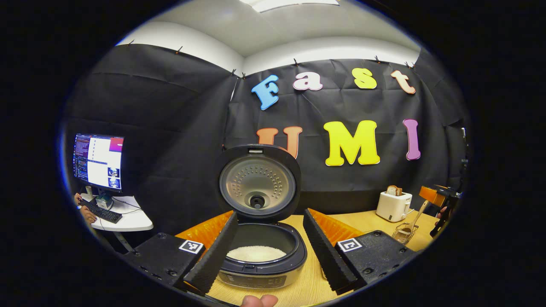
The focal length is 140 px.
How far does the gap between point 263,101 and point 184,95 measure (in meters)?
0.60

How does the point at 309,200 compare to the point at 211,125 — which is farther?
the point at 211,125

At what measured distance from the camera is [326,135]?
0.74m

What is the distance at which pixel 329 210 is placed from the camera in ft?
2.24

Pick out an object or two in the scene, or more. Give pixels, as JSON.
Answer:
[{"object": "monitor", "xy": [99, 162]}, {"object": "holder", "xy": [403, 235]}, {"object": "rice cooker", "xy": [260, 273]}]

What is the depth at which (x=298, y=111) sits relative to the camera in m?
0.86

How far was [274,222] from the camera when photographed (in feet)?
1.10

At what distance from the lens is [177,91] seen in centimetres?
64.5

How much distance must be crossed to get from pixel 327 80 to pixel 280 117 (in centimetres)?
47.0

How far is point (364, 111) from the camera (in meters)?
0.63

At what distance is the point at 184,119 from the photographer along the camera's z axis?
29.07 inches

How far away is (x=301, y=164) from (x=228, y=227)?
0.72m

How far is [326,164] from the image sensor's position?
2.392ft

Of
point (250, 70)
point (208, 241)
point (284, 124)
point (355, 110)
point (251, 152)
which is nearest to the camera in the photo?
point (208, 241)

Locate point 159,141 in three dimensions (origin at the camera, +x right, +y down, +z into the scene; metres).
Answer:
(-0.675, -0.092, 0.603)

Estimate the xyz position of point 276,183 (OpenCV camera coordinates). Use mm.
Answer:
(11, 79, 320)

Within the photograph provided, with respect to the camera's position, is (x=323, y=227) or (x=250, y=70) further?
(x=250, y=70)

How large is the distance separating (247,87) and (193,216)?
1259 millimetres
